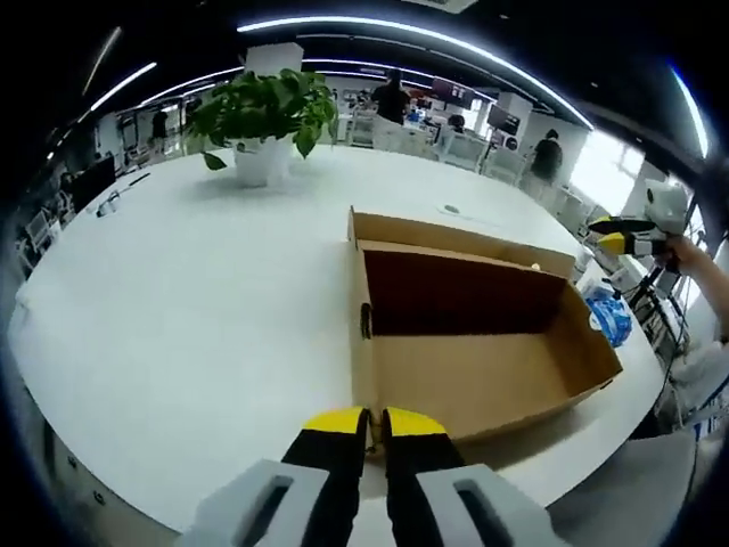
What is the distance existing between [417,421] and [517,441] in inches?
7.29

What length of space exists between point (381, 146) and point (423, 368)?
2.86 m

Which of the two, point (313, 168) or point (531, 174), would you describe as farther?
point (531, 174)

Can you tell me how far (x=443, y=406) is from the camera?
0.633 feet

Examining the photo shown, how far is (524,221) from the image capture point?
2.117ft

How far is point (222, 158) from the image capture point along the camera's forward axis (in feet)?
2.12

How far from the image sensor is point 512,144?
7.747 feet

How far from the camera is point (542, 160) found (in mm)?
2243

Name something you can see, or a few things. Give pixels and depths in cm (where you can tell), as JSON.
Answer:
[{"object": "brown cardboard shoe box", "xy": [480, 376], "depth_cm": 22.7}, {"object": "round white table", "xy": [170, 308], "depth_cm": 21.8}, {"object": "potted green plant", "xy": [267, 114], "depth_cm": 31.9}, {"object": "packet", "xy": [611, 313]}]

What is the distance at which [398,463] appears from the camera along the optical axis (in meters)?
0.06

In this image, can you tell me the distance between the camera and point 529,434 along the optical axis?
18.8 centimetres

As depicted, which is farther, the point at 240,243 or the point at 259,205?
the point at 259,205

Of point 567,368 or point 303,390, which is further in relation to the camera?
point 567,368

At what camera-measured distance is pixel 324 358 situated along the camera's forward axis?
0.730 feet

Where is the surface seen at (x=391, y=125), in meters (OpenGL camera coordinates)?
(0.175, 1.938, -2.210)

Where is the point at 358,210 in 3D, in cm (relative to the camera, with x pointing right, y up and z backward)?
(-3.4, 17.1, -45.0)

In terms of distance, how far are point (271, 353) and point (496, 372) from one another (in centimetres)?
23.9

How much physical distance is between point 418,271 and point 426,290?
0.03 m
